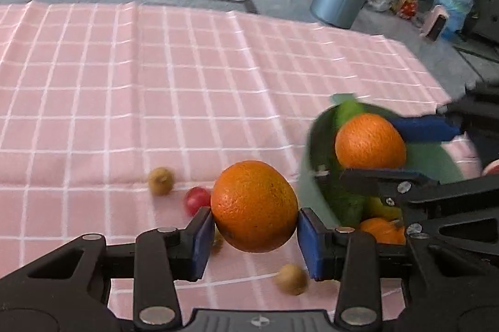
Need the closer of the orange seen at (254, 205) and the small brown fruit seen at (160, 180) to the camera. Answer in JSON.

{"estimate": "orange"}

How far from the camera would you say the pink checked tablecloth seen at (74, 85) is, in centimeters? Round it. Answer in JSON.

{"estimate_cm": 35}

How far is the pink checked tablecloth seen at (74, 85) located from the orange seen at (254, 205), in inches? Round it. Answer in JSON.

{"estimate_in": 12}

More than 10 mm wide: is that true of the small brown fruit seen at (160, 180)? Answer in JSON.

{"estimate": true}

